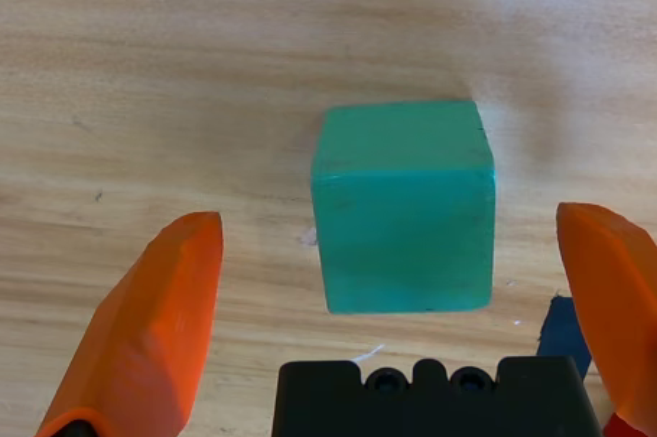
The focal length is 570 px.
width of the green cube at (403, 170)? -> Approximately 3.9 centimetres.
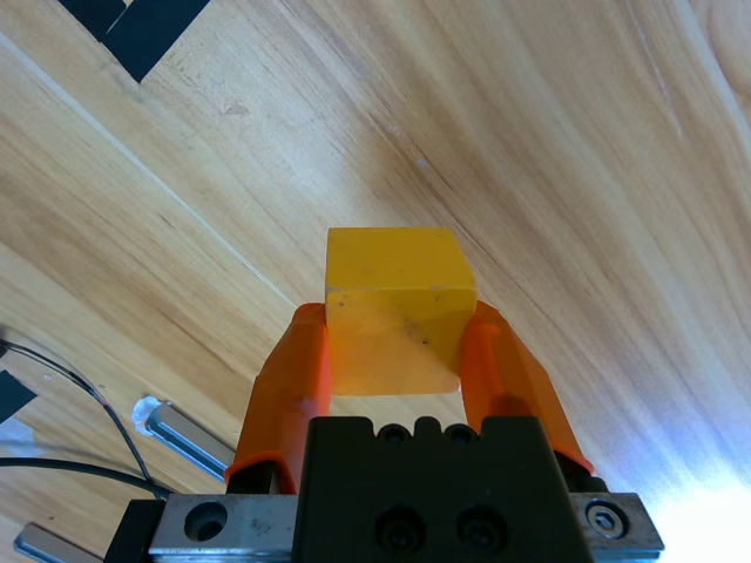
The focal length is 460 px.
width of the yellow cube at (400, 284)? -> Approximately 4.1 centimetres.
